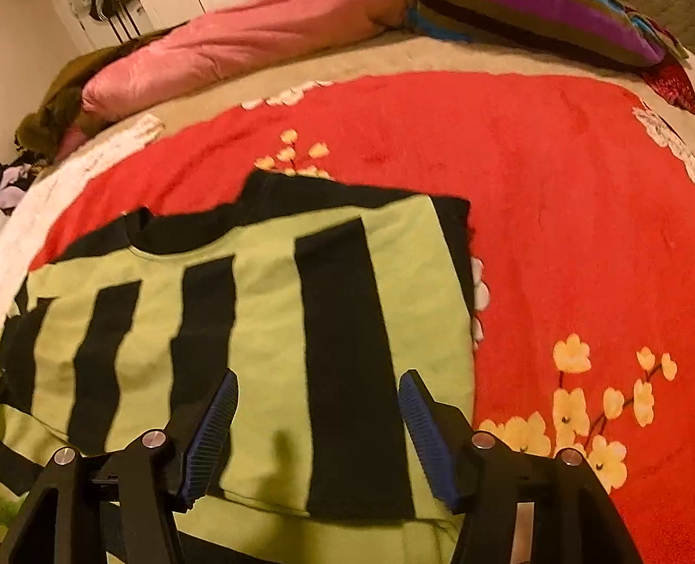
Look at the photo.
> Which one is farther, camera-wise: the spot at column 406, row 474 or the spot at column 470, row 188? Answer in JSON.
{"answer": "spot at column 470, row 188"}
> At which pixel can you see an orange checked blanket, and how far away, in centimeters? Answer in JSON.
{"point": null, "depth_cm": null}
> Point to a bed, then give the depth in centimeters. Answer in JSON.
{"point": [433, 59], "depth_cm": 41.2}
> Okay, the spot at column 356, row 37 versus the spot at column 377, row 339: which one's closer to the camera? Answer in JSON.
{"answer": "spot at column 377, row 339"}
> Does the gap between the lens and the red blanket @ column 558, row 223 exceed 30 cm? Answer in JSON.
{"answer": false}
> how far away is the pink duvet @ column 268, row 36 from the camera in this shot
I need it in centimeters. Answer in JSON.
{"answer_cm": 47.6}
